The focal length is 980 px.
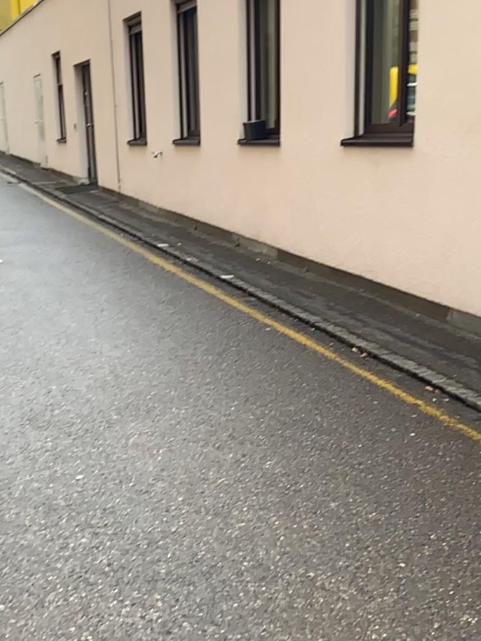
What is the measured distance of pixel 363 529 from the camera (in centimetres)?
370

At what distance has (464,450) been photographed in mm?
4555

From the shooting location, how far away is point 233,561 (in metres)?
3.42

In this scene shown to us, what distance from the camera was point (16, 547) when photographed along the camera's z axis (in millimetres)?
3470

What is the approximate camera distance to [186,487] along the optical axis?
4.08 meters

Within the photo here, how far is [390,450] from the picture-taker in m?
4.54

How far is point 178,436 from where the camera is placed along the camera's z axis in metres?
4.67
